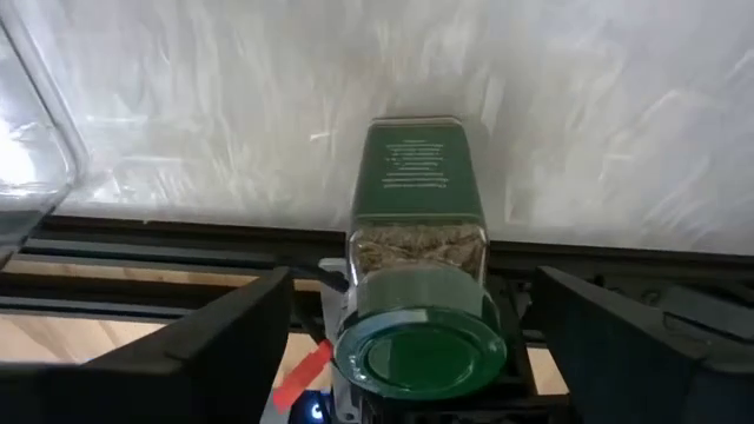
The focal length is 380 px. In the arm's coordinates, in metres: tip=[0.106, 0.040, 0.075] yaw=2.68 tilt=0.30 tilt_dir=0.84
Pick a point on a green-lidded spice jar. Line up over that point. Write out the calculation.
Green-lidded spice jar: at (420, 348)
Where the gripper would land: (417, 140)
Offset right in the image: about 0.001 m
Offset up in the image: about -0.007 m
Image right, in the arm's axes = (cos(yaw), sin(yaw)) = (cos(2.68), sin(2.68)) = (-0.895, 0.445)
Image up, in the arm's axes = (-sin(yaw), cos(yaw)) = (-0.445, -0.895)
Move = offset right * image right + offset up * image up = 0.001 * (-0.895, 0.445) + (-0.007) * (-0.445, -0.895) = (0.002, 0.007) m
Target = tip + move = (0.106, 0.040) + (0.002, 0.007) = (0.108, 0.047) m
Distance to move = sqrt(0.002^2 + 0.007^2) = 0.007 m
Lined up already (within 0.02 m)? 0.007 < 0.02, so yes
